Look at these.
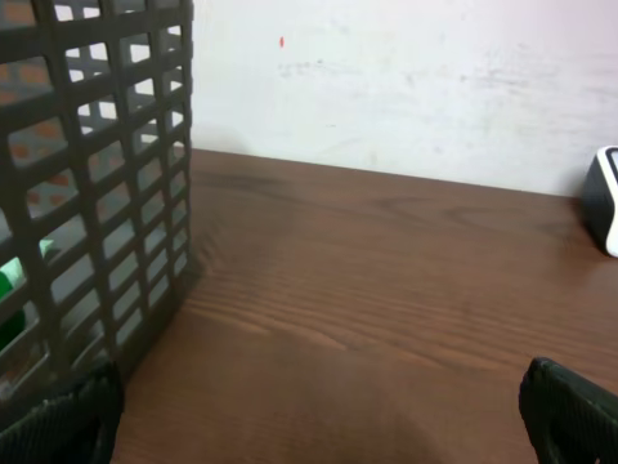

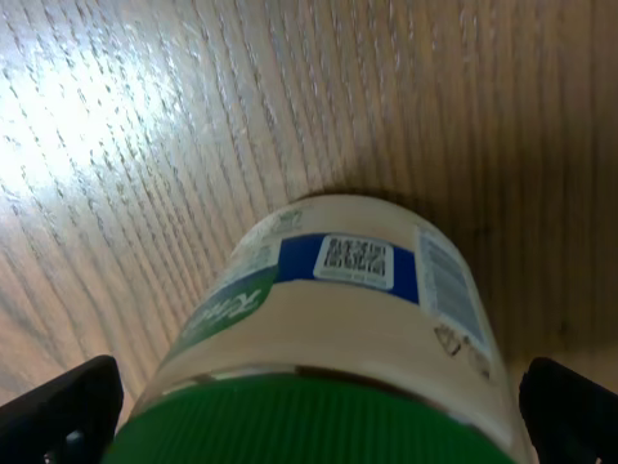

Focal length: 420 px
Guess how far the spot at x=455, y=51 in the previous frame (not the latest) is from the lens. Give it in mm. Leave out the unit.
523
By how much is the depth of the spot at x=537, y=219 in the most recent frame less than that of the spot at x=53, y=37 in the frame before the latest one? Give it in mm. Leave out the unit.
58
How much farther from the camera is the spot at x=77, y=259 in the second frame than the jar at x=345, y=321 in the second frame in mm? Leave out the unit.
60
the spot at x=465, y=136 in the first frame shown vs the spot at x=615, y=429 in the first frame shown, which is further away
spot at x=465, y=136 in the first frame shown
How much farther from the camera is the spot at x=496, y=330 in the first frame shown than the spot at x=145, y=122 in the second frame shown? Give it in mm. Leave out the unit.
246
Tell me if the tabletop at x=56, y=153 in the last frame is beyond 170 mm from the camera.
No.
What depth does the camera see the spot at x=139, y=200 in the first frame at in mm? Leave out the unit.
243
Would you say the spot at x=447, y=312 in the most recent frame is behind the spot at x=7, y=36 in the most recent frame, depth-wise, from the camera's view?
No.
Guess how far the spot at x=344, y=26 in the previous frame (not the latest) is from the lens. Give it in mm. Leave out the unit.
538
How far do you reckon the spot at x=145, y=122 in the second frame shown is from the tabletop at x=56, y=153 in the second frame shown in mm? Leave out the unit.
28
